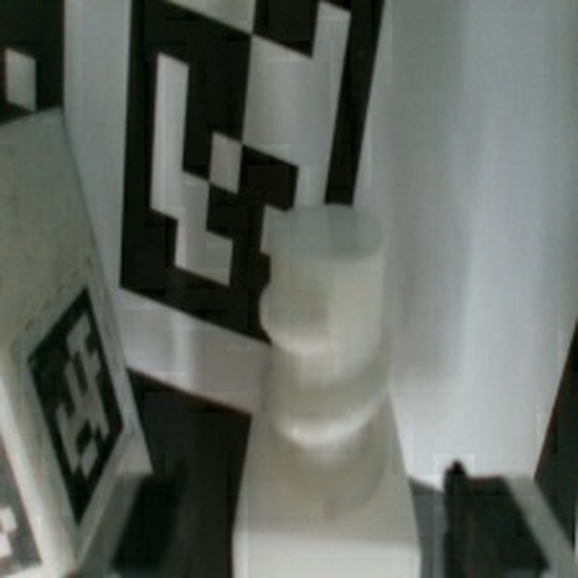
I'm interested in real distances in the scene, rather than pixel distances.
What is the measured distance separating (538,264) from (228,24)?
7.0cm

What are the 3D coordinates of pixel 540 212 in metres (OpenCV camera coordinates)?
(0.051, -0.008, 0.084)

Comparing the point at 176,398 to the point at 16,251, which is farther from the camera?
the point at 176,398

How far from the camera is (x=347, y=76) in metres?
0.082

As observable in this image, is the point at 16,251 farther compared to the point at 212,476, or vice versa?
the point at 212,476

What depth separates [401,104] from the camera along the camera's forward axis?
0.082 metres

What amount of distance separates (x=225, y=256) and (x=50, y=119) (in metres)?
0.038

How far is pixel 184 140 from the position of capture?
8.6 centimetres

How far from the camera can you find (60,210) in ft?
0.269

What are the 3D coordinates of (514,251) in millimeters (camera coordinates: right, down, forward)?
(47, -4, 86)

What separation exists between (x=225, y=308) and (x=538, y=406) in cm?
7.2

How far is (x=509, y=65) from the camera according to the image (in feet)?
0.261

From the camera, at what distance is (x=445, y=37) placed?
79mm

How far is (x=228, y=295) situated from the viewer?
92 mm

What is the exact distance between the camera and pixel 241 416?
0.098 m

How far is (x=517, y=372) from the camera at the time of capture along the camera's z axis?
0.092 m

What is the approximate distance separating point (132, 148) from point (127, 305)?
0.021 metres

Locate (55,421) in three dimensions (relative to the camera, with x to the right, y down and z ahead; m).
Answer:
(-0.044, 0.014, 0.076)

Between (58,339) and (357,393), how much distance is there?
0.057 meters

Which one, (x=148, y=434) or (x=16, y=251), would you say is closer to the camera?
(x=16, y=251)

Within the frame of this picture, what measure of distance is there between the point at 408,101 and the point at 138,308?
0.065 meters
